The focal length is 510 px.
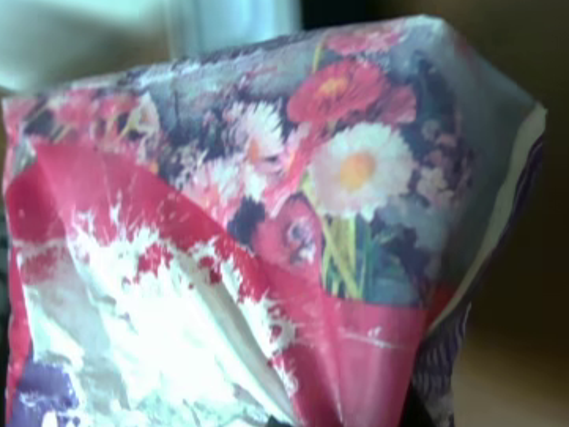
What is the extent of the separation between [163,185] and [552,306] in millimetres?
149

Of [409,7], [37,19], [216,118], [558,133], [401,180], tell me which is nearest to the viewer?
[401,180]

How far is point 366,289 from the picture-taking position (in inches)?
2.77

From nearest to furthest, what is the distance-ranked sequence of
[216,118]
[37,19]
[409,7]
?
1. [216,118]
2. [409,7]
3. [37,19]

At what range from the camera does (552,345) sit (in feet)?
0.570

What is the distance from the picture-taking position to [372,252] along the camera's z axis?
0.231ft

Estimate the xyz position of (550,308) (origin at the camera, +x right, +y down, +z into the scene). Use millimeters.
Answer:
(98, 35, 178)

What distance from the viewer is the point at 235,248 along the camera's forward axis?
85mm

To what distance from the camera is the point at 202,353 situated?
9.1 centimetres

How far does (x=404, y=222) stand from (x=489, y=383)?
0.148m

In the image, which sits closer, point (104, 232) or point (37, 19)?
point (104, 232)

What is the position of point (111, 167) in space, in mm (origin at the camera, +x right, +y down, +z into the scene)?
(-35, -9, 108)

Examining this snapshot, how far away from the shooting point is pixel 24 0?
57.2 cm

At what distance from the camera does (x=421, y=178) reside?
0.070m

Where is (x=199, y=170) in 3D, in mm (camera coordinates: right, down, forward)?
(-15, -8, 94)

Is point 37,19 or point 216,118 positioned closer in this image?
point 216,118

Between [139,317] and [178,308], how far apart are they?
0.013 meters

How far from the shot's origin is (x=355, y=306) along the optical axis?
0.071 metres

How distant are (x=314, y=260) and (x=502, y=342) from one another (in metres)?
0.145

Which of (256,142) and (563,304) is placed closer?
(256,142)

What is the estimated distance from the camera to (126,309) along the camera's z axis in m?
0.102

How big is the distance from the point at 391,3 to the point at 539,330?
199mm
